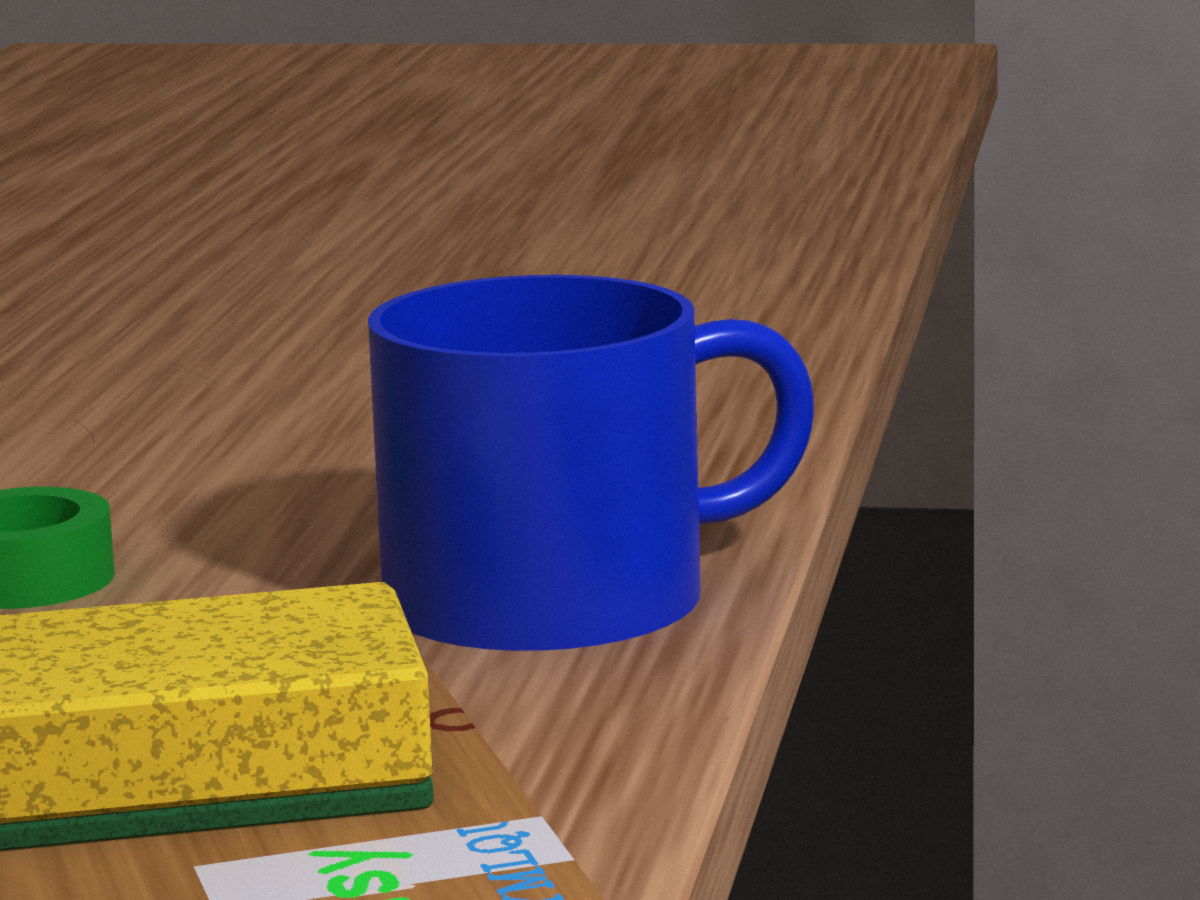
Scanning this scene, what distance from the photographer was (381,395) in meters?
0.86

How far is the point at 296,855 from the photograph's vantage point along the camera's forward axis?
28.80 inches

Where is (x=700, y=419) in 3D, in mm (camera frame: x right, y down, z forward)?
(31, -9, 1050)

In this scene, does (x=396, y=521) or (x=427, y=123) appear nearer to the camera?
(x=396, y=521)

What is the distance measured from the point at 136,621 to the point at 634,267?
492 mm

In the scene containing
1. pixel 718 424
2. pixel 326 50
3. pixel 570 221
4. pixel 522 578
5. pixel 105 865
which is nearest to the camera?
pixel 105 865

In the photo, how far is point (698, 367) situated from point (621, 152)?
1.158 ft

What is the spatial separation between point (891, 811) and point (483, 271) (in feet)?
6.44

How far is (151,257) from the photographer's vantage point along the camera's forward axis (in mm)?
1284

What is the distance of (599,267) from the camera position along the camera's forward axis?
1.25 meters

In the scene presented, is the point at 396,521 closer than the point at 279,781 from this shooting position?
No

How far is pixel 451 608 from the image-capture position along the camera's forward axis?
857 millimetres

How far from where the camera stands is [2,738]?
0.73m

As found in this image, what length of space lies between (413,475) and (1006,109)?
1.54 m

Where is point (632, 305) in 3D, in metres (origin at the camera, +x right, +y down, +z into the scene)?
(0.009, -0.038, 0.901)

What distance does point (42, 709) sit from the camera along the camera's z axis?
0.73 m

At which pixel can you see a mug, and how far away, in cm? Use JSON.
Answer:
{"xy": [556, 455], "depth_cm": 84.0}

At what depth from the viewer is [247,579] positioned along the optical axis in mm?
915
